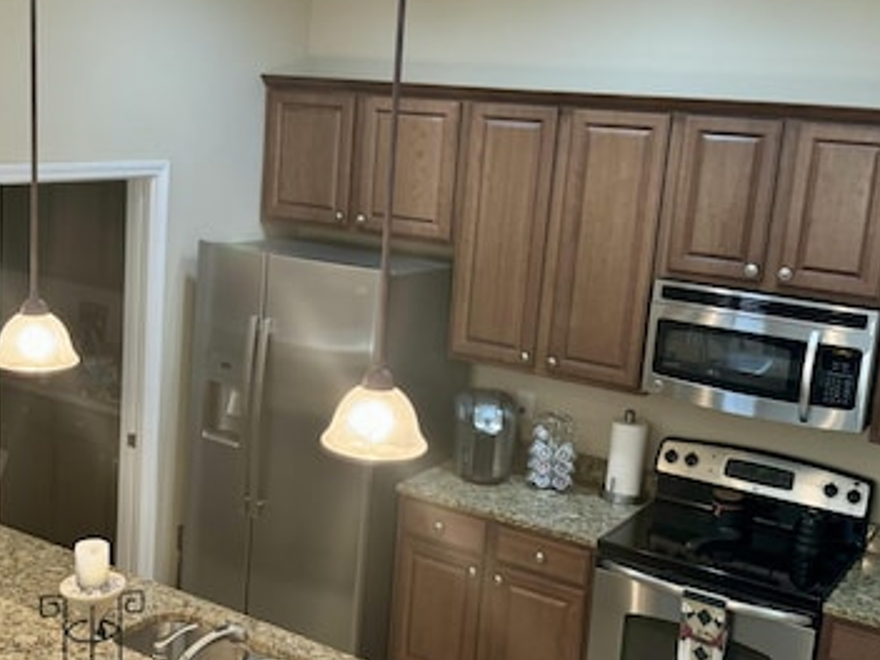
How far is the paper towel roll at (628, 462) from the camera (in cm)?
433.2
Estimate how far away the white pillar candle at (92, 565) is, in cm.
260.7
